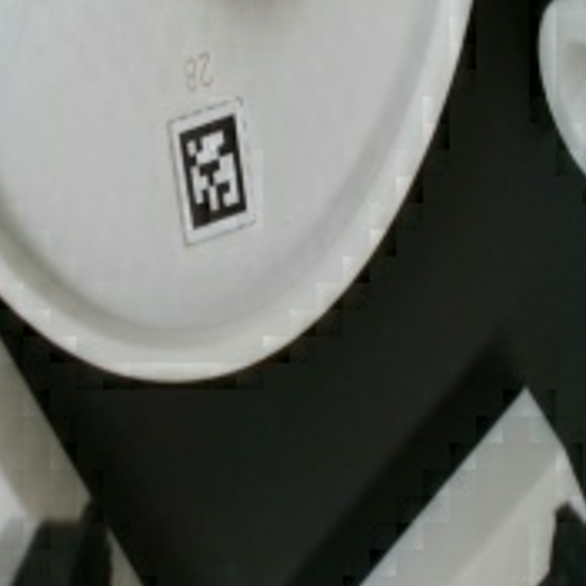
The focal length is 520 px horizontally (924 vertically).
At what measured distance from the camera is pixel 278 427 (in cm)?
20.3

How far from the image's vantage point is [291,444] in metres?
0.204

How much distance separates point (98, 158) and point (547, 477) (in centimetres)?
16.9

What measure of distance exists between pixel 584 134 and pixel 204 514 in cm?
15.7

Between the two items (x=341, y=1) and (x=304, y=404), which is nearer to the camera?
(x=341, y=1)

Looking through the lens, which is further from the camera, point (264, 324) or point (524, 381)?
point (524, 381)

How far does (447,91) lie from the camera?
0.177m

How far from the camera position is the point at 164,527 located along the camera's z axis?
20.8 centimetres

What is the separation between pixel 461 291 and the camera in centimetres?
19.6

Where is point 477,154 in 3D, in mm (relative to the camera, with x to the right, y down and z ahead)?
(66, -28, 187)

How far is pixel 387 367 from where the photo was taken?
0.200 metres

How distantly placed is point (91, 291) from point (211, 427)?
0.171 feet

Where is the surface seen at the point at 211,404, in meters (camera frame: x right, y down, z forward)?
(-0.031, 0.024, 0.200)

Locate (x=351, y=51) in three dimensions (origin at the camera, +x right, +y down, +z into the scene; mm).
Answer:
(20, -46, 177)

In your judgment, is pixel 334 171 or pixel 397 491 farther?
pixel 397 491

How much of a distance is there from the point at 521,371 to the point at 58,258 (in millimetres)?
172

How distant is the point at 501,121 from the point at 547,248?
1.30 inches

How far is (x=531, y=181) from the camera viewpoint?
0.189 metres

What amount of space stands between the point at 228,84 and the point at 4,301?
0.093m

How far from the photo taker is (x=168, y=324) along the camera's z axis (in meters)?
0.191

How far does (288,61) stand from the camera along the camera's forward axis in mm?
177
